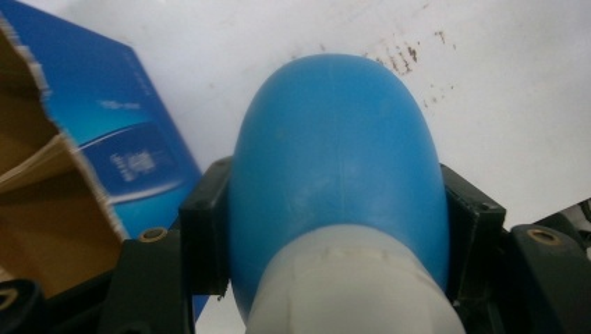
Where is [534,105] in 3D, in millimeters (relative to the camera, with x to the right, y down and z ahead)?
(258, -67, 325)

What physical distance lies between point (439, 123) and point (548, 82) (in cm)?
11.9

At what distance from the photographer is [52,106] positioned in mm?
179

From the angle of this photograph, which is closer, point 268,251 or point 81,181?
point 268,251

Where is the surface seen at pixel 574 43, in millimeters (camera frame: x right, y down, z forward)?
(289, -128, 312)

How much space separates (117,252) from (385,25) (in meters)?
0.356

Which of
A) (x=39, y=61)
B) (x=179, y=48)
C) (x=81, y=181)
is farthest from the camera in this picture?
(x=179, y=48)

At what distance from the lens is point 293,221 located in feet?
0.227

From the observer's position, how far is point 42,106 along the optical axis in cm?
30.0

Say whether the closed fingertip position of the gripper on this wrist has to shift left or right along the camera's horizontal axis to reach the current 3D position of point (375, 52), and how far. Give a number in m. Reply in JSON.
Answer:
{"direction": "right", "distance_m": 0.075}

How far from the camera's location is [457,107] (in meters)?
0.327

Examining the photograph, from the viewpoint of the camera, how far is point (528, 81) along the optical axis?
32.0cm

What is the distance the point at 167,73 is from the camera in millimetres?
327

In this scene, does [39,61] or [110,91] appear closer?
[39,61]

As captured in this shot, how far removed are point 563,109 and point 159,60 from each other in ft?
1.444

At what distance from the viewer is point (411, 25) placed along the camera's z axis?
312 millimetres

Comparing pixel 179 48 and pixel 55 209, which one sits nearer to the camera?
pixel 55 209

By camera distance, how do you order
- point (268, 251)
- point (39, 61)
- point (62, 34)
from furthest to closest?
point (62, 34) > point (39, 61) > point (268, 251)

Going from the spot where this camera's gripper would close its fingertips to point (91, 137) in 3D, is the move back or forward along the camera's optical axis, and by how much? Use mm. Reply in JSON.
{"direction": "forward", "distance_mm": 85}

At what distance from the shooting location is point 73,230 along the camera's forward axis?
265 millimetres

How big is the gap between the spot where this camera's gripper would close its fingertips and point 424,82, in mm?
265

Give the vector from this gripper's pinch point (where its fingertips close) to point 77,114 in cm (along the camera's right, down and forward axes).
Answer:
(-15.2, -4.2, 8.2)

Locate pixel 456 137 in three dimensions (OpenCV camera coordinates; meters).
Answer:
(0.178, -0.034, 0.334)

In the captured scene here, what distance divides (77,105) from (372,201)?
21.5 cm

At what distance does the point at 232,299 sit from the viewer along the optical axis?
377mm

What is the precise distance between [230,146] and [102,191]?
16.5 cm
